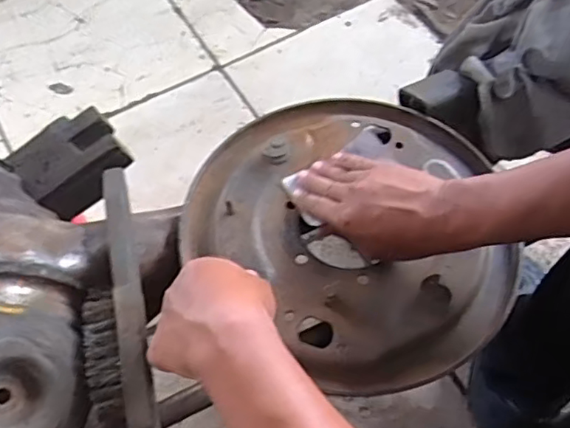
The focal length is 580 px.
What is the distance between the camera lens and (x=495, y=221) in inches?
17.07

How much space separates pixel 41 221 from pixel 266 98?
24.13 inches

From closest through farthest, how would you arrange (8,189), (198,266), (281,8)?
(198,266), (8,189), (281,8)

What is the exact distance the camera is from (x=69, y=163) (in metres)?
0.74

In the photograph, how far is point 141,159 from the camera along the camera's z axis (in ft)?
3.28

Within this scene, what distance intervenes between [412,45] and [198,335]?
903mm

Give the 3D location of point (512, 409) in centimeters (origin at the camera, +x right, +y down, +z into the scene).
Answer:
(27.5, 23.6, 70.4)

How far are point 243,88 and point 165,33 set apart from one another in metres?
0.21

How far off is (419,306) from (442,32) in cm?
78.5

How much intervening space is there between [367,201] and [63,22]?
92.3cm

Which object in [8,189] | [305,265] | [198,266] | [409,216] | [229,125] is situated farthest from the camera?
[229,125]

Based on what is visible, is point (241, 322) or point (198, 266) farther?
point (198, 266)

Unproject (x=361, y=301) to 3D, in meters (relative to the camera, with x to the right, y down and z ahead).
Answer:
(0.065, 0.074, 0.493)

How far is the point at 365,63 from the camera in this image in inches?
43.12

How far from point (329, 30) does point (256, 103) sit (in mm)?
221

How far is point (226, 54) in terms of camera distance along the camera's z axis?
3.633 feet

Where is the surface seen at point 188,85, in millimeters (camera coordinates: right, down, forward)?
(-177, -235, 1069)

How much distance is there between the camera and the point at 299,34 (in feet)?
3.68

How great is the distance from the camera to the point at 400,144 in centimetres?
57.7

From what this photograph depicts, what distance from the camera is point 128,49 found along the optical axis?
111.9 centimetres

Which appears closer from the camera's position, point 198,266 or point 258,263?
point 198,266

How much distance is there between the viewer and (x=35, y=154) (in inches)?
29.94

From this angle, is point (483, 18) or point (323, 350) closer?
point (323, 350)
